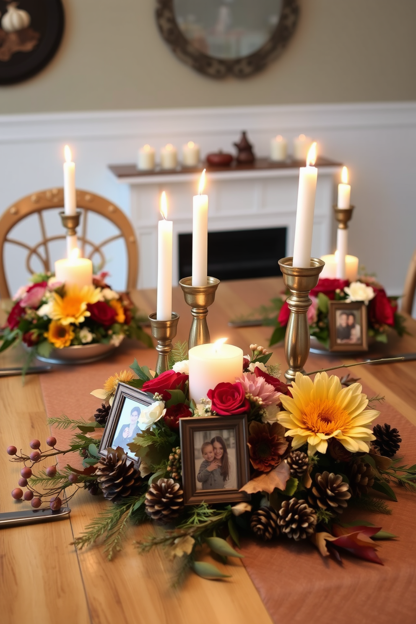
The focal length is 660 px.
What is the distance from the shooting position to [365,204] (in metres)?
3.82

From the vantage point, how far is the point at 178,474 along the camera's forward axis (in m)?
0.81

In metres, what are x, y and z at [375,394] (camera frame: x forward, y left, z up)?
(1.28, -0.32, -0.16)

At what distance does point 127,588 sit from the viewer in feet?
2.46

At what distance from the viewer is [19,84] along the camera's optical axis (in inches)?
123

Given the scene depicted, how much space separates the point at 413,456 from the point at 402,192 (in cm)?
312

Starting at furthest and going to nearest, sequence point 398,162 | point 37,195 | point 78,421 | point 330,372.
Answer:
point 398,162
point 37,195
point 330,372
point 78,421

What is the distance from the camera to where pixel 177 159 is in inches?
130

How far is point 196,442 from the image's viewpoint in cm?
80

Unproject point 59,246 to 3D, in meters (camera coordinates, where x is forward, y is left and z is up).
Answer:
(3.40, 0.77, 0.34)

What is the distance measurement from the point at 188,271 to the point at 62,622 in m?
2.87

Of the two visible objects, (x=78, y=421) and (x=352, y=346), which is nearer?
(x=78, y=421)

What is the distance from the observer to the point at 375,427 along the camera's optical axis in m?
1.01

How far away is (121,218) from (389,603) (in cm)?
160

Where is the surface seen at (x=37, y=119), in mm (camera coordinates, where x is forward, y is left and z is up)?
(3180, 820, 927)

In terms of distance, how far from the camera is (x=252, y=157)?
330 cm

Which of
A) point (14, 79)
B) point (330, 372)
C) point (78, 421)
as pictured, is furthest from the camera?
point (14, 79)

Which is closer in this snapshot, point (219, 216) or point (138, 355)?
point (138, 355)

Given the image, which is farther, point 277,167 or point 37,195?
point 277,167

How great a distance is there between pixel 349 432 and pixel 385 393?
46cm

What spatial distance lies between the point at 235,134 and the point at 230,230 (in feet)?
1.79

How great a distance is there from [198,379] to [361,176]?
10.4ft

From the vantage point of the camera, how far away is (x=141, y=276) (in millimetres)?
3322
